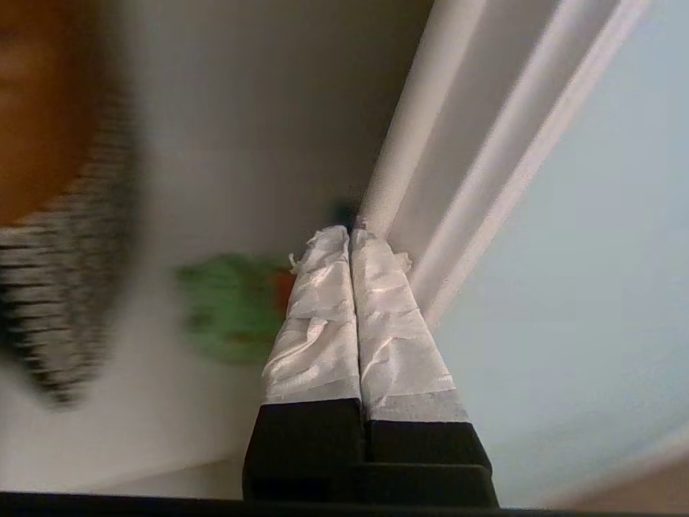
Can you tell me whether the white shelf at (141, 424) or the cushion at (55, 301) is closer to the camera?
I'd say the cushion.
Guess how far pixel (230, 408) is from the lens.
I'd say 454 mm.
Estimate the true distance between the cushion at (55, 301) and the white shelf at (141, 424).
Roughly 160 mm in a straight line.
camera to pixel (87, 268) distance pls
Looks like 344 mm.
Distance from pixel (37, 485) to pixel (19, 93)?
I'd say 314 mm.
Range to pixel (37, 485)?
Maybe 363 mm.
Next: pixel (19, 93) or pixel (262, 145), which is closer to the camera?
Pixel (19, 93) is nearer.
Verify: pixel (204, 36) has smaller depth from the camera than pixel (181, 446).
No
